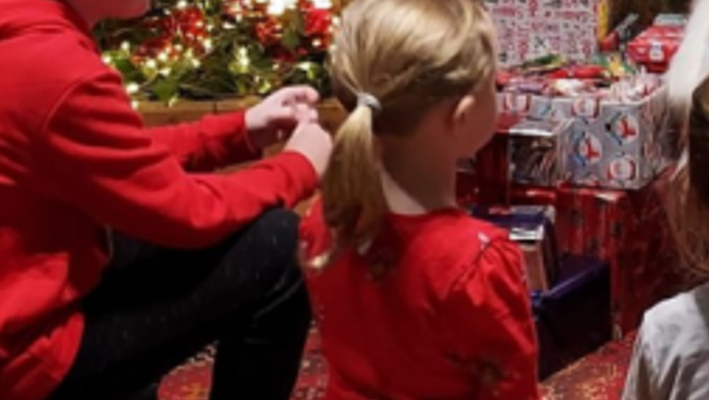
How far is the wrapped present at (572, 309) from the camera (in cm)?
285.5
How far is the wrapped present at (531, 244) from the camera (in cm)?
277.7
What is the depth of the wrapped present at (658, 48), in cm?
328.7
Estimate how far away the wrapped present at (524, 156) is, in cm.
298.2
